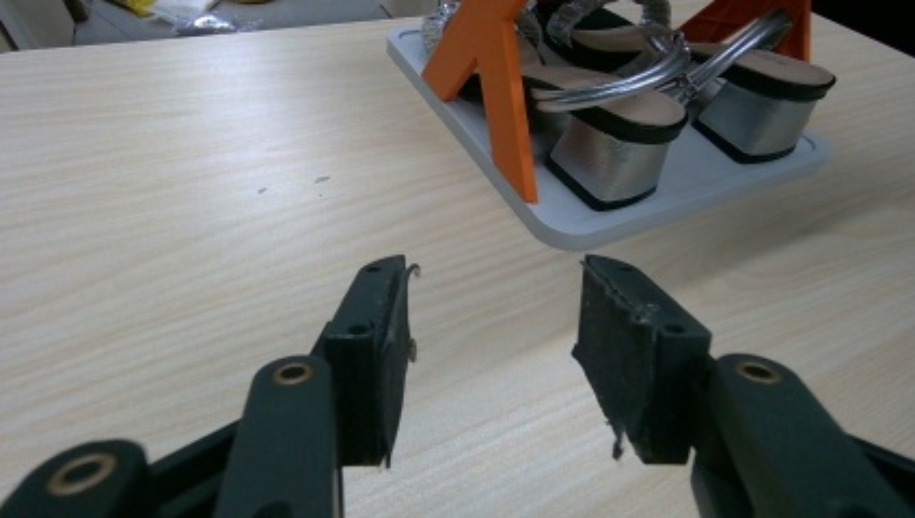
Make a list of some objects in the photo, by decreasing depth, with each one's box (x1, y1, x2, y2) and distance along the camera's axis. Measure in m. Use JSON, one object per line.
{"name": "silver heeled sandal", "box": [535, 0, 671, 76], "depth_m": 0.355}
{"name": "silver heeled sandal", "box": [546, 0, 835, 164], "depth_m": 0.281}
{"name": "silver heeled sandal", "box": [421, 4, 691, 212], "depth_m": 0.239}

